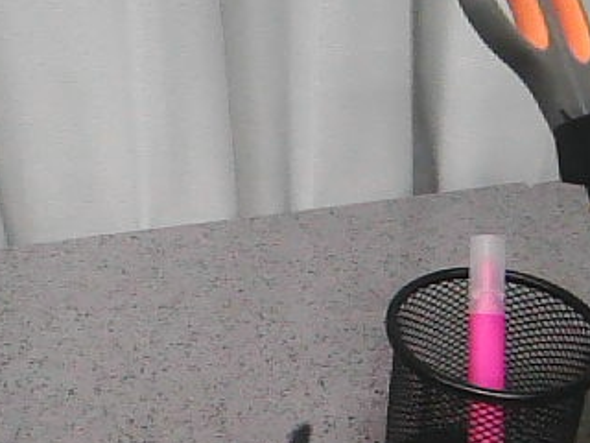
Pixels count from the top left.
**Estimate the distance from the camera to the bin at (496, 410). (Unit: m)**
Its depth is about 0.342 m.

**From the camera's point of view, which is nearer: the spot at (432, 240) or the scissors at (555, 54)?**
It's the scissors at (555, 54).

**Give me the depth of the spot at (209, 13). (Unit: m)**
About 0.559 m from the camera.

**Let me check the distance from the bin at (496, 410) to the scissors at (555, 54). (Unit: m)**
About 0.132 m apart.

**i need the depth for the spot at (146, 390)
(Unit: m)**
The camera is 0.479 m from the spot at (146, 390).

**Estimate the distance from the camera to the spot at (142, 342). (Unit: m)**
Its depth is about 0.515 m.

**Going by depth from the camera, is the spot at (517, 421) the nearer one relative to the spot at (496, 148)?**
Yes.

